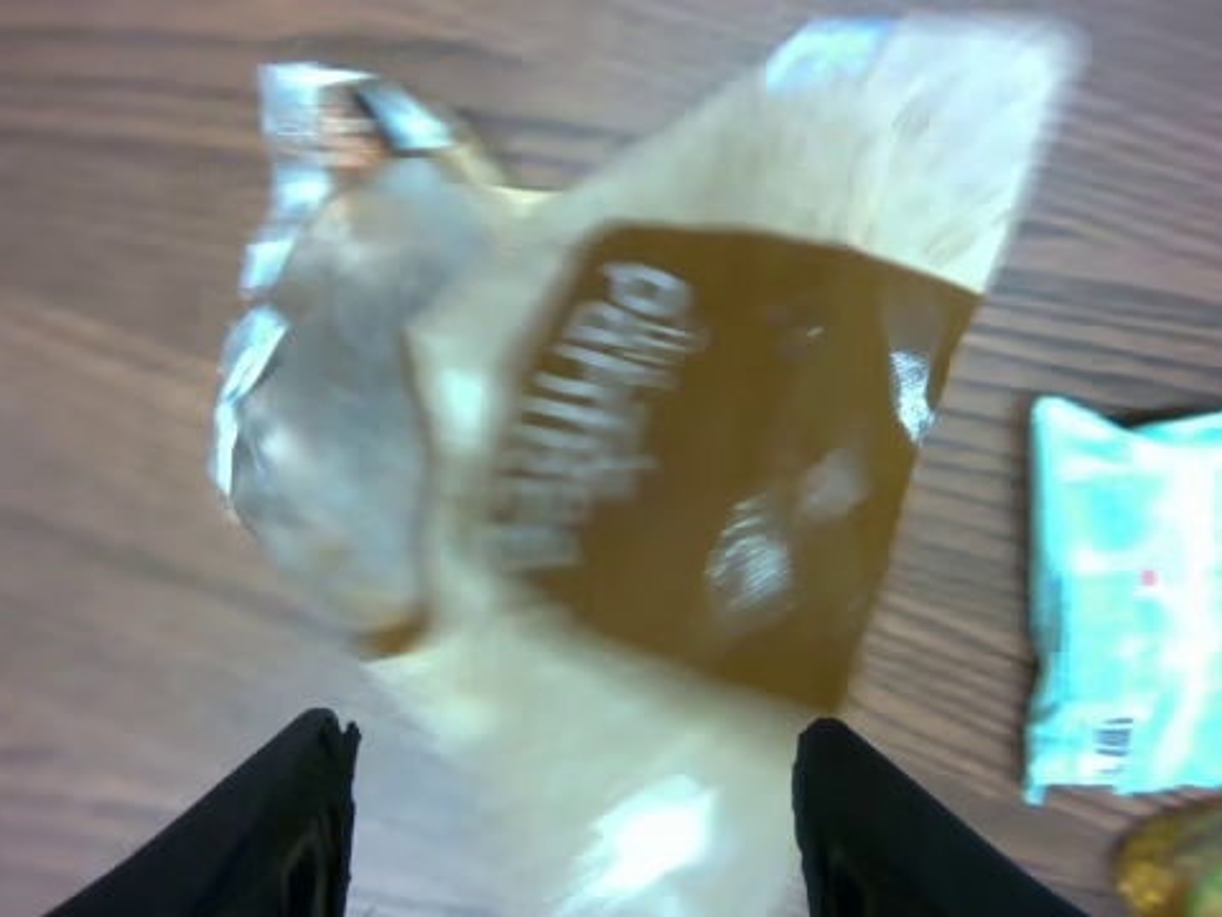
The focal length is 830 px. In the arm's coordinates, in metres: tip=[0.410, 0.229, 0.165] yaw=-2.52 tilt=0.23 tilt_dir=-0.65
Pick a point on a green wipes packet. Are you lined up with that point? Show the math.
Green wipes packet: pixel (1190, 508)
Where the gripper would land: (635, 462)
Gap right in the image: about 0.151 m
Gap up in the image: about -0.005 m
Image right, in the arm's axes = (cos(yaw), sin(yaw)) = (cos(-2.52), sin(-2.52)) = (-0.813, -0.582)
Image up, in the arm's axes = (-sin(yaw), cos(yaw)) = (0.582, -0.813)
Move = gap right * image right + gap up * image up = 0.151 * (-0.813, -0.582) + (-0.005) * (0.582, -0.813) = (-0.126, -0.084) m
New position = tip + move = (0.410, 0.229) + (-0.126, -0.084) = (0.284, 0.145) m
Distance to move = sqrt((-0.126)^2 + (-0.084)^2) = 0.151 m
Lined up (within 0.02 m)? 0.151 >= 0.02, so no
